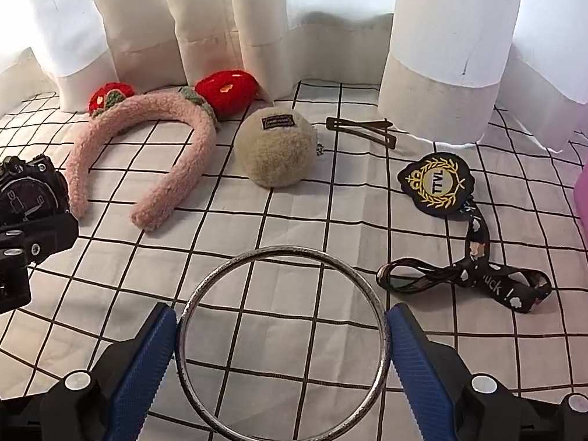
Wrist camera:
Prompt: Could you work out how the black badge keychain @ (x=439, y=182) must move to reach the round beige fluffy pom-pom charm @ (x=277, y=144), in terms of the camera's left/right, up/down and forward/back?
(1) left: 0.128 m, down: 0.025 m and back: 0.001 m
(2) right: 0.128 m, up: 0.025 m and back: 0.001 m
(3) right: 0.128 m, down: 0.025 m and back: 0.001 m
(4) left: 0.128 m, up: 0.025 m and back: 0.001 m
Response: (4)

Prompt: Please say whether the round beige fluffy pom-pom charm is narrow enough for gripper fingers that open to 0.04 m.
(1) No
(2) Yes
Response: (1)

